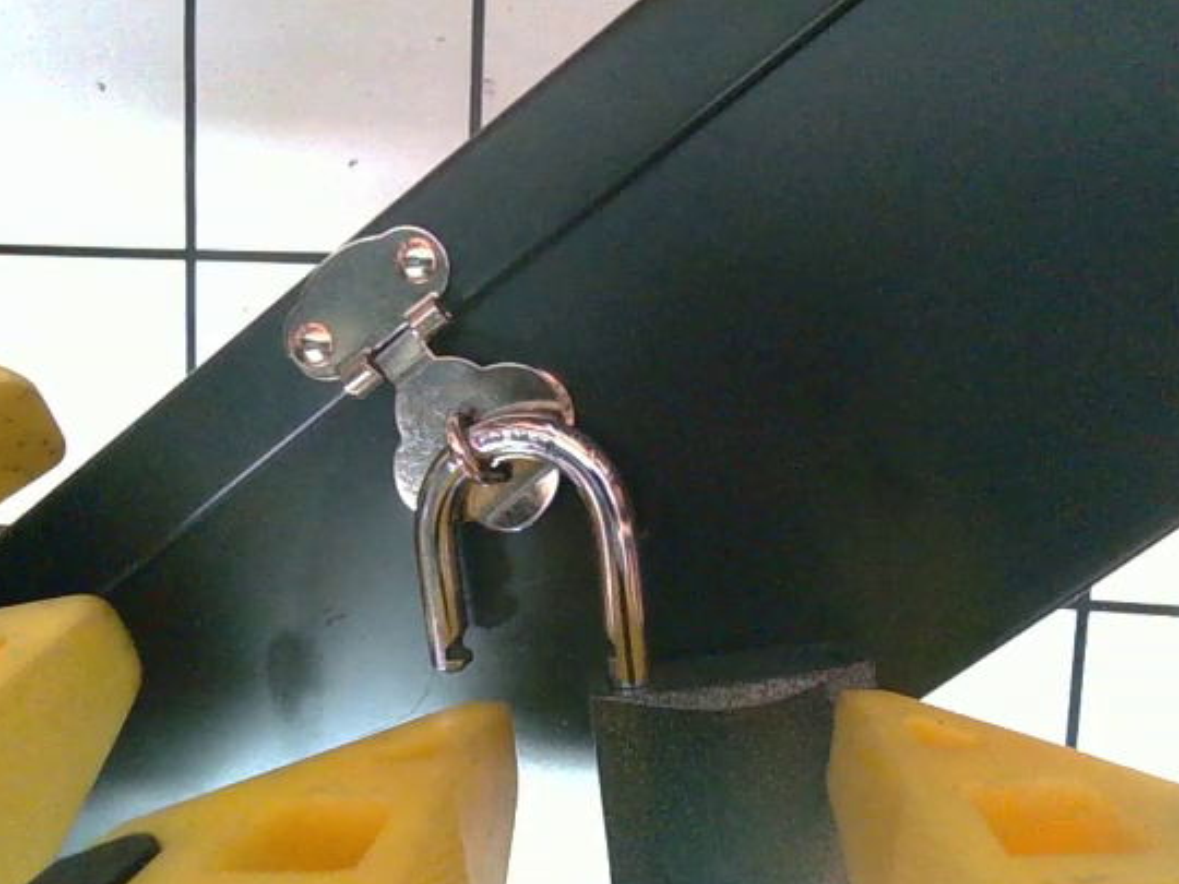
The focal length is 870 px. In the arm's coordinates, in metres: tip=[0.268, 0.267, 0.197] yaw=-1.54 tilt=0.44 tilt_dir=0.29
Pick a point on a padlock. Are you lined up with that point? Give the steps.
Padlock: pixel (721, 799)
Where the gripper would land: (673, 744)
Gap right in the picture ≈ 0.005 m
Gap up in the picture ≈ -0.004 m
Picture right, in the arm's axes = (cos(yaw), sin(yaw)) = (cos(-1.54), sin(-1.54)) = (0.031, -1.000)
Picture up, in the arm's axes = (-sin(yaw), cos(yaw)) = (1.000, 0.031)
Move = gap right * picture right + gap up * picture up = 0.005 * (0.031, -1.000) + (-0.004) * (1.000, 0.031) = (-0.004, -0.005) m
Target = tip + move = (0.268, 0.267) + (-0.004, -0.005) = (0.264, 0.262) m
Distance to move = sqrt((-0.004)^2 + (-0.005)^2) = 0.006 m
Lined up (within 0.02 m)? 0.006 < 0.02, so yes
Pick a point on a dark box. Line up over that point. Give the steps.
Dark box: pixel (942, 265)
Where the gripper would land: (673, 744)
Gap right in the picture ≈ 0.031 m
Gap up in the picture ≈ 0.052 m
Picture right, in the arm's axes = (cos(yaw), sin(yaw)) = (cos(-1.54), sin(-1.54)) = (0.031, -1.000)
Picture up, in the arm's axes = (-sin(yaw), cos(yaw)) = (1.000, 0.031)
Move = gap right * picture right + gap up * picture up = 0.031 * (0.031, -1.000) + 0.052 * (1.000, 0.031) = (0.053, -0.029) m
Target = tip + move = (0.268, 0.267) + (0.053, -0.029) = (0.321, 0.238) m
Distance to move = sqrt(0.053^2 + (-0.029)^2) = 0.060 m
Lined up already (within 0.02 m)? 0.060 >= 0.02, so no
